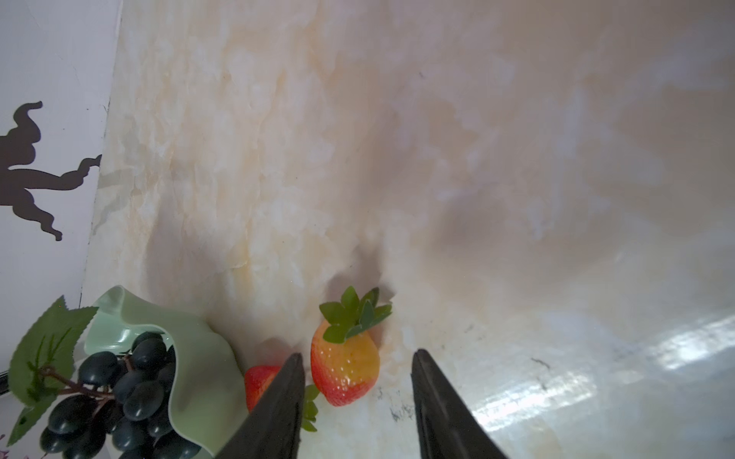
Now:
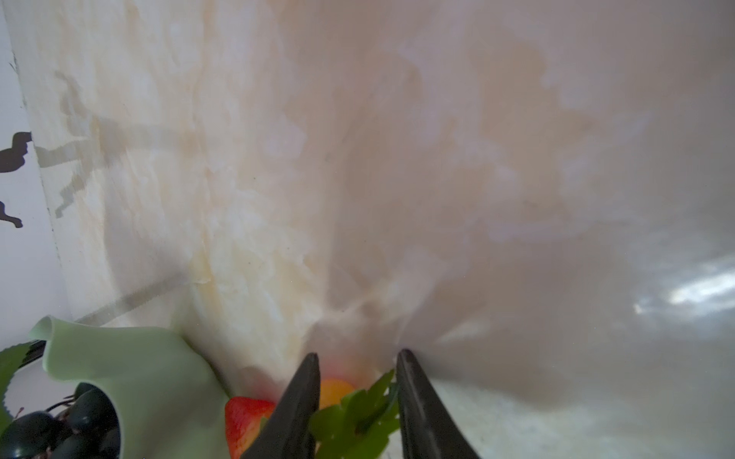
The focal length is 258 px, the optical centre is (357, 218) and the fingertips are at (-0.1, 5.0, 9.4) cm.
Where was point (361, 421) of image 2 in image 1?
[359, 316]
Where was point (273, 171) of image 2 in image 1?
[310, 172]
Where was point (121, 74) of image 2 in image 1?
[206, 114]
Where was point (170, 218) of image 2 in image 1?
[220, 216]
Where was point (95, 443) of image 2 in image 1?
[151, 375]
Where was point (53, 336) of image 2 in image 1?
[123, 298]
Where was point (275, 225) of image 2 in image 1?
[307, 209]
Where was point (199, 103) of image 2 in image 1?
[263, 132]
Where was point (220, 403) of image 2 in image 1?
[237, 375]
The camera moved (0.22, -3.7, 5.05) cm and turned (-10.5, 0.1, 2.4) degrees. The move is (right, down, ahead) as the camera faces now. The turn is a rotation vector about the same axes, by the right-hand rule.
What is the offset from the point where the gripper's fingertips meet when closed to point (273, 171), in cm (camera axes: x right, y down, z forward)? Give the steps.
In image 1: (310, 172)
Lens distortion: small
Without the rotation = (310, 172) rotated by (10.5, -0.1, -2.4) degrees = (304, 123)
Disparity in y = 123 − 171 = -48 px
Pixels from centre = 123 − 218 = -95 px
Depth = (focal length × move down − pixels from centre × move ahead) / disparity = (258 × (-3.7) − (-95) × 5.05) / (-48) = (-954.6 − (-479.75)) / (-48) = -474.85 / (-48) = 9.9 cm
Right of the camera = (x − centre x) × depth / focal length = (273 − 357) × 9.9 / 258 = -3.2 cm
Down from the camera = (y − centre y) × depth / focal length = (171 − 218) × 9.9 / 258 = -1.8 cm
From the fingertips = (right, down, depth) − fingertips = (-3.2, -1.8, 9.9) − (-0.1, 5.0, 9.4) = (-3.1, -6.8, 0.5) cm
Would the fingertips close on that exact spot? no
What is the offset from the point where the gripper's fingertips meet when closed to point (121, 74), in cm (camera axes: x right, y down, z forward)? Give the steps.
In image 1: (206, 114)
Lens distortion: small
Without the rotation = (206, 114) rotated by (10.5, -0.1, -2.4) degrees = (185, 61)
Disparity in x = 185 − 121 = 64 px
Pixels from centre = 185 − 357 = -172 px
Depth = (focal length × move right − pixels from centre × move ahead) / disparity = (258 × 0.22 − (-172) × 5.05) / 64 = (56.76 − (-868.6)) / 64 = 925.36 / 64 = 14.5 cm
Right of the camera ≈ -13.3 cm
Down from the camera ≈ -7.6 cm
From the fingertips = (right, down, depth) − fingertips = (-13.3, -7.6, 14.5) − (-0.1, 5.0, 9.4) = (-13.2, -12.6, 5.1) cm
Would the fingertips close on that exact spot? no
